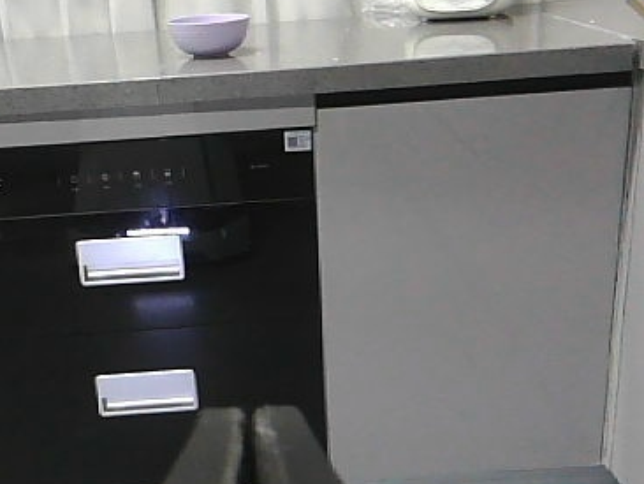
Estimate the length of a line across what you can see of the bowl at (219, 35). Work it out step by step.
Actual size ~ 11.3 cm
Edges: (173, 37), (245, 34)
Size in pixels = sqrt((245 - 173)**2 + (37 - 34)**2) = 72 px
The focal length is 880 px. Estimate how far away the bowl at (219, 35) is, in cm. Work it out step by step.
Depth = focal length * actual size / size in pixels = 880 * 11.3 / 72 = 138.1 cm
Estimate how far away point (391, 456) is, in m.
1.509
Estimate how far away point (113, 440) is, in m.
1.477
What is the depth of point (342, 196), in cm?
132.9
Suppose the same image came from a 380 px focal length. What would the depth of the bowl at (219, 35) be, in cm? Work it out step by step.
Depth = focal length * actual size / size in pixels = 380 * 11.3 / 72 = 59.6 cm
